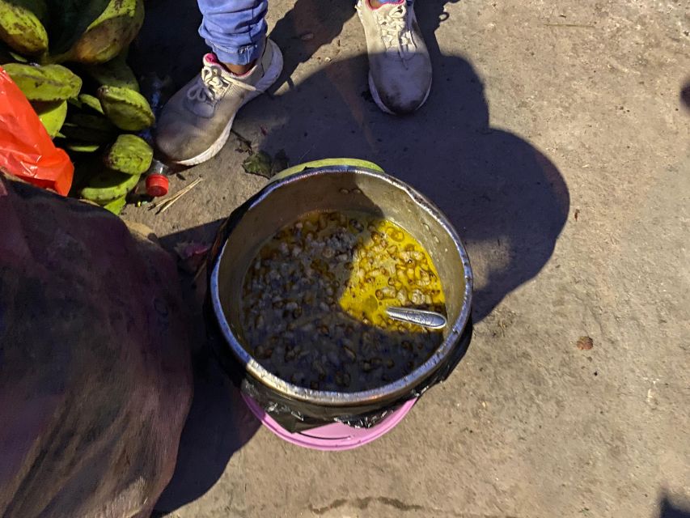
[request] Distance between the metal cooking pot at (338, 197) and the pink plastic bucket at (331, 430) please
(Unit: cm)
[reply] 32.3
[request] The metal cooking pot is less than 200 cm from camera, true?
[reply] yes
[request] Check whether the distance from the camera to the metal spoon is below 200 cm.
[reply] yes
[request] I'm trying to figure out if pixel (76, 420) or pixel (496, 434) is closer to the camera. Which?
[reply] pixel (76, 420)
[request] quick q: the pink plastic bucket farther from cam than pixel (644, 46)?
[reply] no
[request] Looking at this photo, what's the depth of the white sneaker at (212, 108) in cm?
[reply] 116.8
[request] Estimate depth: pixel (543, 174). (Unit: cm)
[reply] 118.5
